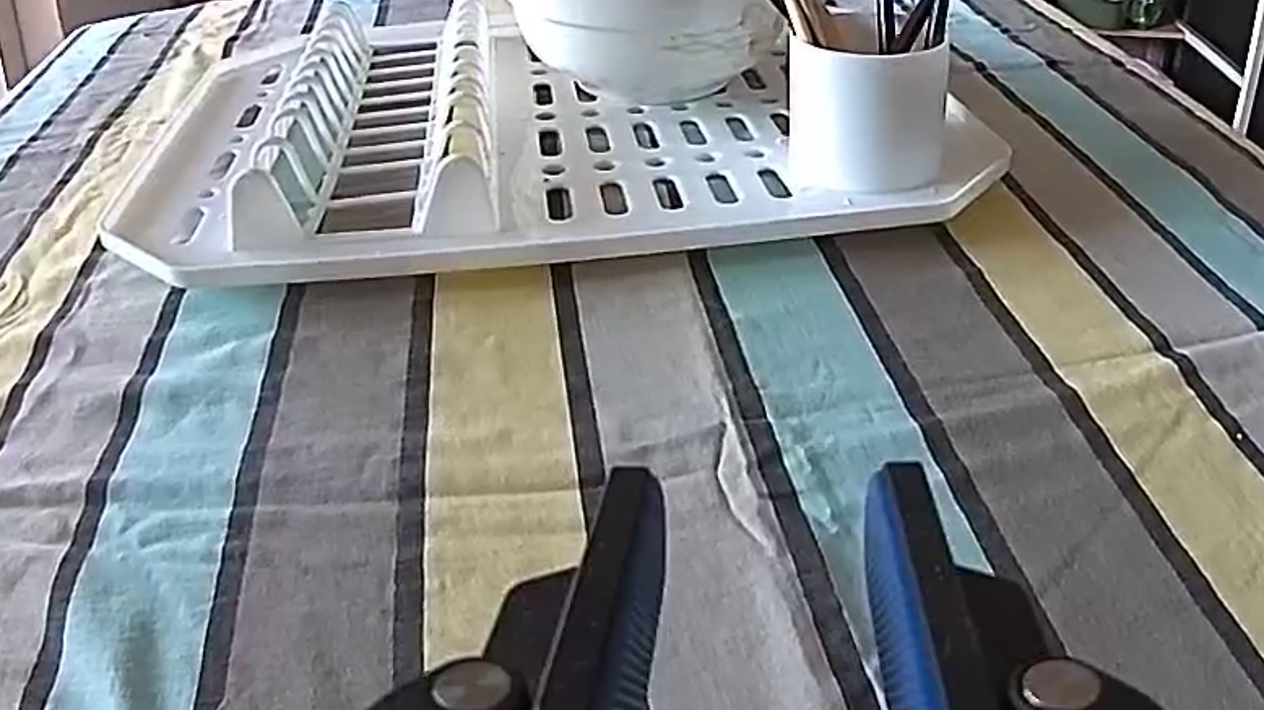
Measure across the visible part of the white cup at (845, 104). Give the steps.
Real span ≈ 6.4 cm
Edge pixels: (790, 104), (946, 104)
Apparent span = 946 − 790 = 156 px
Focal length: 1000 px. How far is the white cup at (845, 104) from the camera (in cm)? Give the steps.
Distance = focal length × real span ÷ apparent span = 1000 × 6.4 ÷ 156 = 41.0 cm
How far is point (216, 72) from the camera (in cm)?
52.0
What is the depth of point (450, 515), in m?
0.257
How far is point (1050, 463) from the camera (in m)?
0.287
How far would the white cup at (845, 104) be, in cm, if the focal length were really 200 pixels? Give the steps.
Distance = focal length × real span ÷ apparent span = 200 × 6.4 ÷ 156 = 8.2 cm
